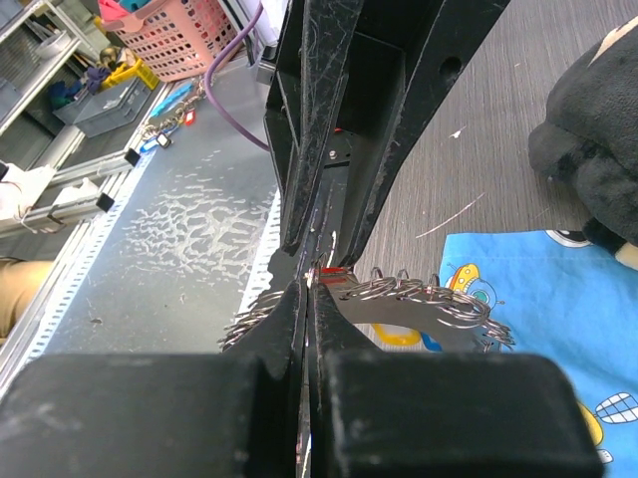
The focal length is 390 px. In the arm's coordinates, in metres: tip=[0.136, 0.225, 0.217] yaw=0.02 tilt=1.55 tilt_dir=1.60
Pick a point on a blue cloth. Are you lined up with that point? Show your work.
Blue cloth: at (565, 298)
Spot straight below the gripper: (417, 421)
Error right in the image ≈ 0.130 m
Error up in the image ≈ 0.074 m
Image right, in the arm's axes = (cos(yaw), sin(yaw)) = (cos(0.02), sin(0.02)) = (1.000, 0.020)
Image up, in the arm's axes = (-sin(yaw), cos(yaw)) = (-0.020, 1.000)
Move = error right · image right + error up · image up = 0.130 · (1.000, 0.020) + 0.074 · (-0.020, 1.000) = (0.129, 0.077) m
New position = tip + move = (0.136, 0.225) + (0.129, 0.077) = (0.265, 0.302) m
Length of the move = √(0.129² + 0.077²) = 0.150 m
Lined up (within 0.02 m)? 0.150 ≥ 0.02, so no
